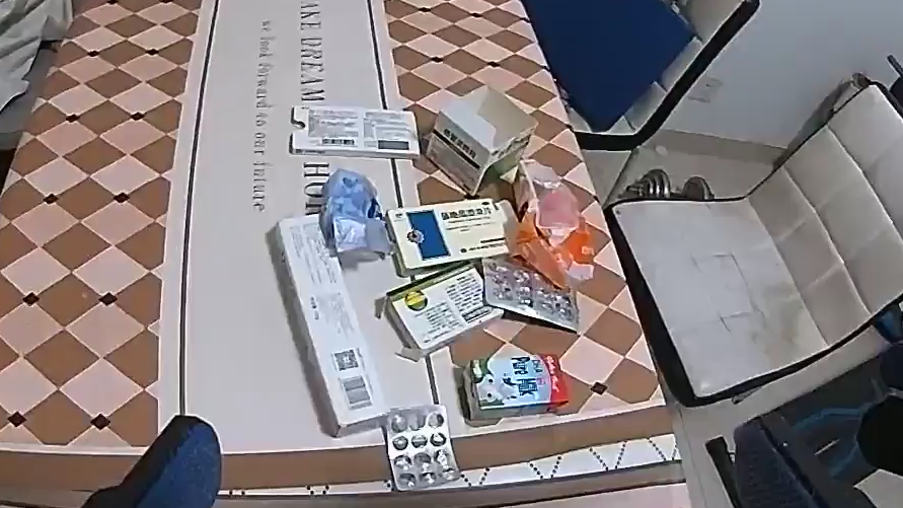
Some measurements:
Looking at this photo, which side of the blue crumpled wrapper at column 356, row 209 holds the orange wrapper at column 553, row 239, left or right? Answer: Right
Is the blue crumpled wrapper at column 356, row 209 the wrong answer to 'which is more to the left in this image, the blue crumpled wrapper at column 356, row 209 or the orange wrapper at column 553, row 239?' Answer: No
